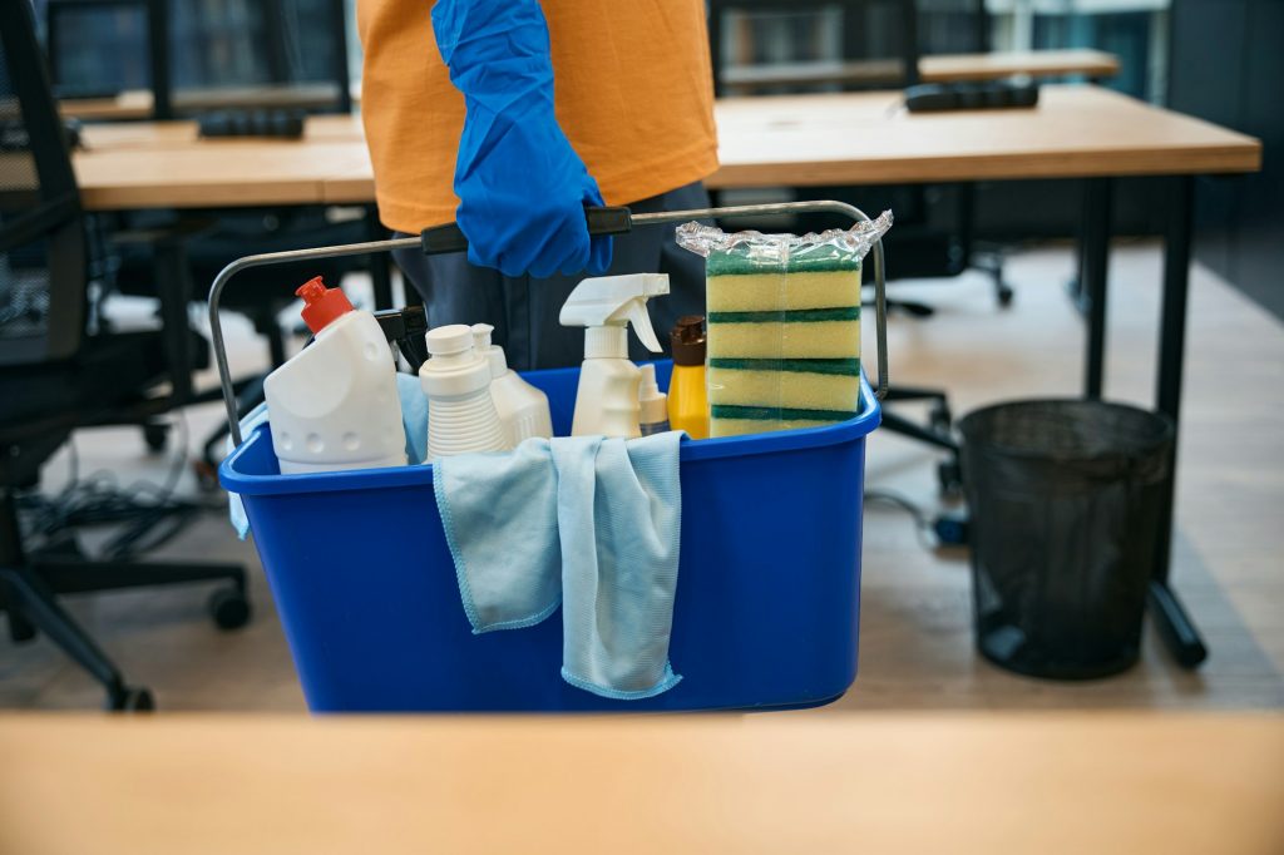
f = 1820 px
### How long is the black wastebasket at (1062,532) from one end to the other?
30.3 cm end to end.

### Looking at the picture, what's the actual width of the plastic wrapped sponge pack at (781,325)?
Best guess: 8.5 cm.

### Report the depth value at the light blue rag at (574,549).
Roughly 100.9 cm from the viewpoint.

